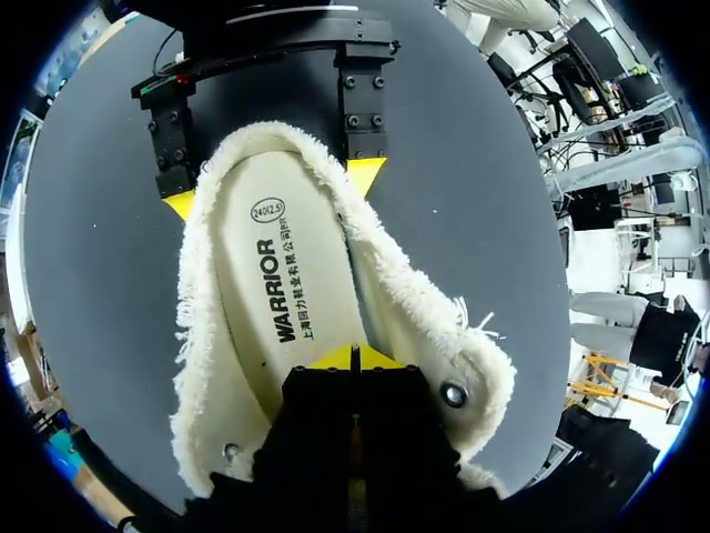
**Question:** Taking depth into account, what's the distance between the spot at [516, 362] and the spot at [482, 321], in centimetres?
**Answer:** 8.1 cm or so.

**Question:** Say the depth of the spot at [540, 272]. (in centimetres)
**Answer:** That's 18.1 cm.

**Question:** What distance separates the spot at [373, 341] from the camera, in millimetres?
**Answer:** Estimated at 105 mm.

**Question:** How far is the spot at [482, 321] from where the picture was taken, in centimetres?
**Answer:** It's 16.4 cm away.

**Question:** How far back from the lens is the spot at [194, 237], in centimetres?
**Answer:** Around 7.6 cm.

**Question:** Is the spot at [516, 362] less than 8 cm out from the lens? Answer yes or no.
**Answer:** No.

